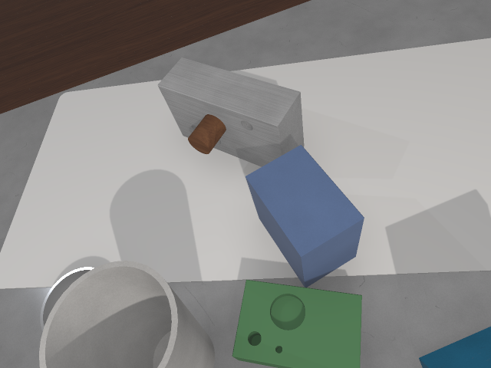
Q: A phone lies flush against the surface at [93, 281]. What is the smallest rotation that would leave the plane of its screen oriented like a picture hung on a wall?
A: 5 deg
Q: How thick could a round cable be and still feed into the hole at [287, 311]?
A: 0.9 inches
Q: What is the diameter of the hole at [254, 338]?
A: 0.4 inches
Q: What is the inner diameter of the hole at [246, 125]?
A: 0.4 inches
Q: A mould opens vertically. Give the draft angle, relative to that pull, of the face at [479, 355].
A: 36 deg
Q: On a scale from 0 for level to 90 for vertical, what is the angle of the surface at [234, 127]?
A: 90 deg
